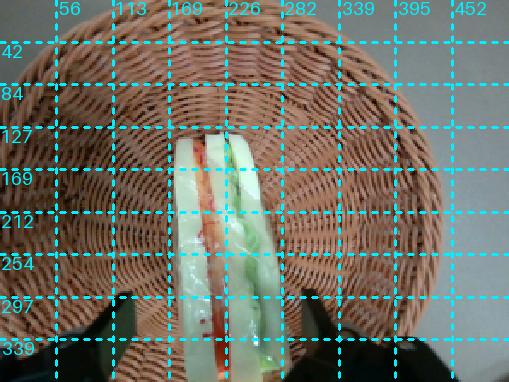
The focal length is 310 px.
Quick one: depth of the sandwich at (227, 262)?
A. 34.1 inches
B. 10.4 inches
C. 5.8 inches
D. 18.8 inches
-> C.
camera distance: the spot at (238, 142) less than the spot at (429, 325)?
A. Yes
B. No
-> A.
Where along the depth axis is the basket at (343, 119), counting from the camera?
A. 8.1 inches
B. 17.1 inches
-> A.
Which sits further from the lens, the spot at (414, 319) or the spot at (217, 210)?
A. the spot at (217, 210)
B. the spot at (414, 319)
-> B.
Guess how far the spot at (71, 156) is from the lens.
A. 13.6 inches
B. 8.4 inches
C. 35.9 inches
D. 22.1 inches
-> B.
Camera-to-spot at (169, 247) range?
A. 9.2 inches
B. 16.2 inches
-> A.
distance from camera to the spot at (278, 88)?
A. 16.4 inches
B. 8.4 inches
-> B.
